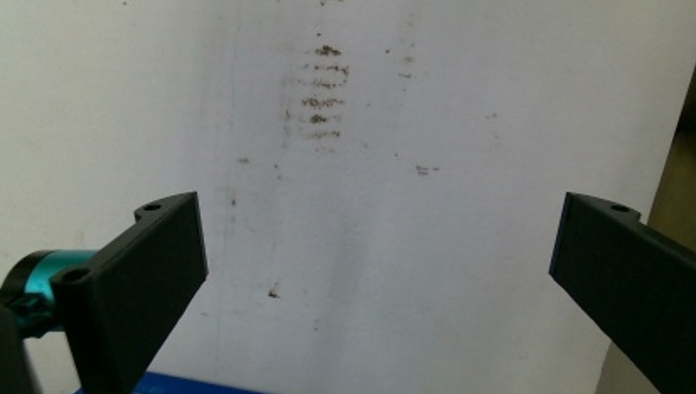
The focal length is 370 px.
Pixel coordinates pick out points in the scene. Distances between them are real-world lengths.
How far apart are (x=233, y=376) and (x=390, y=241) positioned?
0.552 ft

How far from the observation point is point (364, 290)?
275 mm

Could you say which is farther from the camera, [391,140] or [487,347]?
[487,347]

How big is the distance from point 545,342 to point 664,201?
0.224m

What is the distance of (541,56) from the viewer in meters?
0.241

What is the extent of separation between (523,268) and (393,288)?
9.5cm

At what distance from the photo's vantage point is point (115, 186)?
0.879ft

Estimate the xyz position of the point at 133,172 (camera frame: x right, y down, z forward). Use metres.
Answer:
(-0.157, -0.018, 0.266)

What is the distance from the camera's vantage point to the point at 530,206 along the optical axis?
25.8 centimetres

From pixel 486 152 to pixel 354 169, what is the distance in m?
0.092

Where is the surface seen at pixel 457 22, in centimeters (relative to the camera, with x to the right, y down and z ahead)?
(7.2, -11.4, 23.9)

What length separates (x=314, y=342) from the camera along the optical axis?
28.4 cm

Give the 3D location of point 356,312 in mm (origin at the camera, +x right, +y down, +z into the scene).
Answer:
(6, 88, 278)

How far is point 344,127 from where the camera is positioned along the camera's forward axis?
0.832 ft

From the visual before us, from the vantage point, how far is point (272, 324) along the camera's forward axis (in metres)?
0.283

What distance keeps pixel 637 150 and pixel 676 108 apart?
35 millimetres

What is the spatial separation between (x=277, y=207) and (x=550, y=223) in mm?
196

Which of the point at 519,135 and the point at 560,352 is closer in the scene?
the point at 519,135

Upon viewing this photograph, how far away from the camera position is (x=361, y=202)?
0.263 meters

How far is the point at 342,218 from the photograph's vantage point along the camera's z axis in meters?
0.265

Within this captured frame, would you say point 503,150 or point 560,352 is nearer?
point 503,150
